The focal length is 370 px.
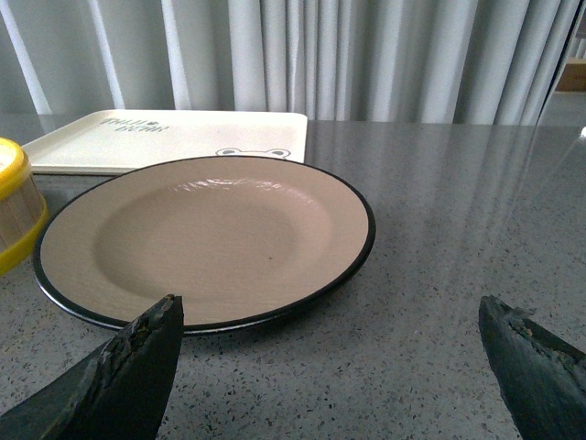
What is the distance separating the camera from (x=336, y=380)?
0.19 m

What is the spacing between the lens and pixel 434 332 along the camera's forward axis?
8.89 inches

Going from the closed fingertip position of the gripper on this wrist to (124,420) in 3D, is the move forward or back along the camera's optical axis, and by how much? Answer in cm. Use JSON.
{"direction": "back", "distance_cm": 2.7}

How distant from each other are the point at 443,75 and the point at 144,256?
589 mm

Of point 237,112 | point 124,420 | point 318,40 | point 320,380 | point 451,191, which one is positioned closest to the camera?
point 124,420

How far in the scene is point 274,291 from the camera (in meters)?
0.20

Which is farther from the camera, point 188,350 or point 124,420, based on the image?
point 188,350

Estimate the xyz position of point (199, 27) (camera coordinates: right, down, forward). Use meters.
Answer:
(-0.159, -0.331, 0.610)

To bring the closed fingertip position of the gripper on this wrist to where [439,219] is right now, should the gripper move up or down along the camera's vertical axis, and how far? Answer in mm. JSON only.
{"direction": "up", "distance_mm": 27}

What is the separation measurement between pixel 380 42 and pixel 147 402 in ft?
2.13

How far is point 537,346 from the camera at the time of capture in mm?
77

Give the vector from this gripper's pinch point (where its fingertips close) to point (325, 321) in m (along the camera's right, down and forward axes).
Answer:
(0.013, 0.039, 0.132)

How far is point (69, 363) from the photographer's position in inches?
7.99

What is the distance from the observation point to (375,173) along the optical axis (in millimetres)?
452

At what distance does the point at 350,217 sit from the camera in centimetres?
26.2

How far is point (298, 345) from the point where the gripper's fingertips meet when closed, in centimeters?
12.4

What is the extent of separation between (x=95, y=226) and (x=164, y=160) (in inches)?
9.66

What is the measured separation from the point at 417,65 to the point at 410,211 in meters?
0.39

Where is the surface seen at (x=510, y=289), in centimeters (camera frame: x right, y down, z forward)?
(15.9, 4.7, 26.4)

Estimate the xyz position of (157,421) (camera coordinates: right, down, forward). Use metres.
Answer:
(-0.033, 0.047, 0.086)

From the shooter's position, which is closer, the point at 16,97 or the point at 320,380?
the point at 320,380

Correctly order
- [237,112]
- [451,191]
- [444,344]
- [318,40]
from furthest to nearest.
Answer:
1. [237,112]
2. [318,40]
3. [451,191]
4. [444,344]

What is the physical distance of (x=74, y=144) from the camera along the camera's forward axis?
53.4cm

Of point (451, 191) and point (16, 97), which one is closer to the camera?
point (451, 191)

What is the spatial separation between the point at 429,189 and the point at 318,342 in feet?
0.88

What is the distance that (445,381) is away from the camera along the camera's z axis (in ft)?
0.64

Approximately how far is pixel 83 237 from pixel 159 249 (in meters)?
0.05
